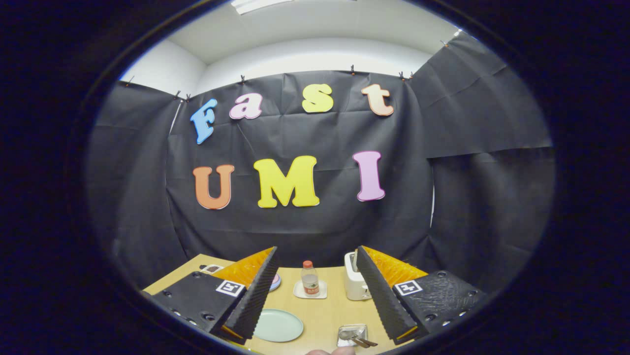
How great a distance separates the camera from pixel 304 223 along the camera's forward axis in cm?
82.6

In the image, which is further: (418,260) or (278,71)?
(278,71)

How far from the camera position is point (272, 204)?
2.725ft

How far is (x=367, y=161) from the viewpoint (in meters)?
0.846

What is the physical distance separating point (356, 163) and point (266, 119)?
0.608 m

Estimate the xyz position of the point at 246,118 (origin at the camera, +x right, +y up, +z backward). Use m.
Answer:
(-0.460, 0.443, -0.848)

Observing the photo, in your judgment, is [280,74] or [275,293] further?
[280,74]

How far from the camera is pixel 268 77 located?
0.862 meters

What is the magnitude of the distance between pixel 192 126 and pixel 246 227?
0.947 meters

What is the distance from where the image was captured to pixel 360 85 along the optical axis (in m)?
0.882

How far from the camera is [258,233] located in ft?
2.666

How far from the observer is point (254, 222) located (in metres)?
0.816

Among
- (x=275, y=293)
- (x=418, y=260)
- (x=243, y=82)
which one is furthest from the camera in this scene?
(x=243, y=82)

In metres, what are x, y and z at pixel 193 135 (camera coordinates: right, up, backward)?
(-0.913, 0.368, -0.826)

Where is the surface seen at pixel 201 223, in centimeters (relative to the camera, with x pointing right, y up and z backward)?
(-78.4, -32.6, -79.5)

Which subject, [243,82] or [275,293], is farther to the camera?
[243,82]

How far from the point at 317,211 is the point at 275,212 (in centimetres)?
22.5

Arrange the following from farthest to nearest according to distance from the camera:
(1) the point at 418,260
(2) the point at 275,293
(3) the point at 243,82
1. (3) the point at 243,82
2. (1) the point at 418,260
3. (2) the point at 275,293

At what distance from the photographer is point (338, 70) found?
0.876m

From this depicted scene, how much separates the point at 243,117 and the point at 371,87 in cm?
88.8

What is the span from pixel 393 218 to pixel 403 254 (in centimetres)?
31.0

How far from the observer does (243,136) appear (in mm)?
841

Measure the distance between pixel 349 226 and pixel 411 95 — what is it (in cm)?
109.8
